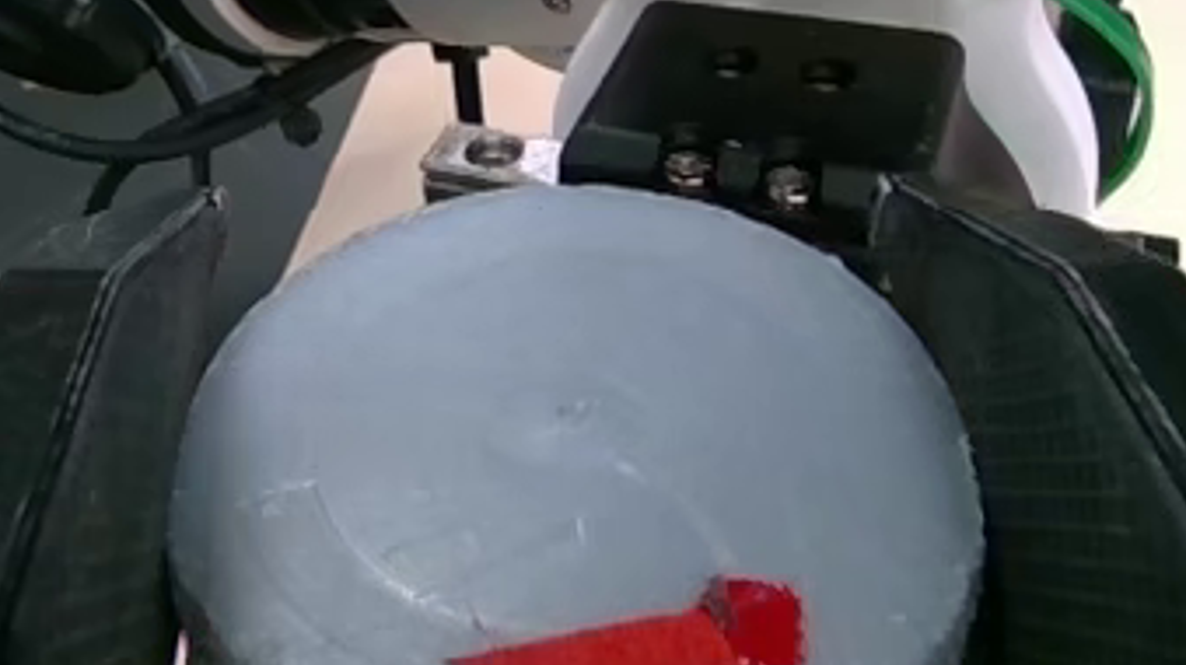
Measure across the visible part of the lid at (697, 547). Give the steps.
Physical span ≈ 4.4 cm
Opposite edges: (173, 547), (981, 547)
Apparent span = 981 - 173 = 808 px
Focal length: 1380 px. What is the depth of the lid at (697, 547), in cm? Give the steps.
Depth = focal length × physical span / apparent span = 1380 × 4.4 / 808 = 7.5 cm
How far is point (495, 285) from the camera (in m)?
0.091
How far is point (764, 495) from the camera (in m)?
0.076
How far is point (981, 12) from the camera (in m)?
0.141
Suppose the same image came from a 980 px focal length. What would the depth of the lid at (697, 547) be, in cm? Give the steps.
Depth = focal length × physical span / apparent span = 980 × 4.4 / 808 = 5.3 cm
